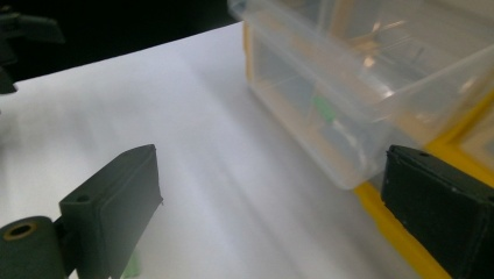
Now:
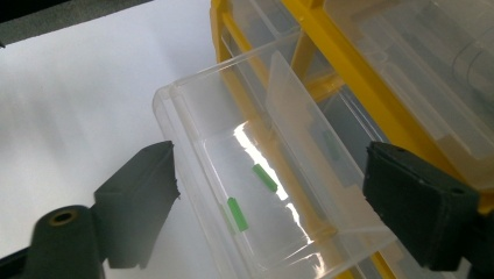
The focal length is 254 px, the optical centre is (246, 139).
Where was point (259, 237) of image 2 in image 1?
[310, 220]
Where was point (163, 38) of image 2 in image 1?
[192, 62]
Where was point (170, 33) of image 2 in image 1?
[198, 58]
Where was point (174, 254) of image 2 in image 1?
[214, 243]
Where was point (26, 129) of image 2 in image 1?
[60, 133]
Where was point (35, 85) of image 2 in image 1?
[73, 99]
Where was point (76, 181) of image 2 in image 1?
hidden
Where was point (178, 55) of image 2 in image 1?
[207, 72]
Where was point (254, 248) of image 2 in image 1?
[306, 232]
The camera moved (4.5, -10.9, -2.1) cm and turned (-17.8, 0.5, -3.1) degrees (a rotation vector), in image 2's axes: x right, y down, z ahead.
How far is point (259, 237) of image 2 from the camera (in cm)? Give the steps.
Match in image 1: (310, 220)
Lens distortion: small
With the camera's turn undone = (310, 220) rotated by (17.8, -0.5, 3.1) degrees = (302, 142)
Shift in y = 142 - 237 = -95 px
Pixels from centre = 142 - 139 = 3 px
Depth = (focal length · move down - pixels from centre · move ahead) / shift = (254 · (-10.9) - 3 · (-2.1)) / (-95) = (-2768.6 - (-6.3)) / (-95) = -2762.3 / (-95) = 29.1 cm
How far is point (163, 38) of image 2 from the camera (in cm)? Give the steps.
Match in image 1: (192, 62)
Lens distortion: small
With the camera's turn undone = (192, 62) rotated by (17.8, -0.5, 3.1) degrees = (188, -41)
Shift in y = -41 - 38 = -79 px
Pixels from centre = -41 - 139 = -180 px
Depth = (focal length · move down - pixels from centre · move ahead) / shift = (254 · (-10.9) - (-180) · (-2.1)) / (-79) = (-2768.6 - 378) / (-79) = -3146.6 / (-79) = 39.8 cm
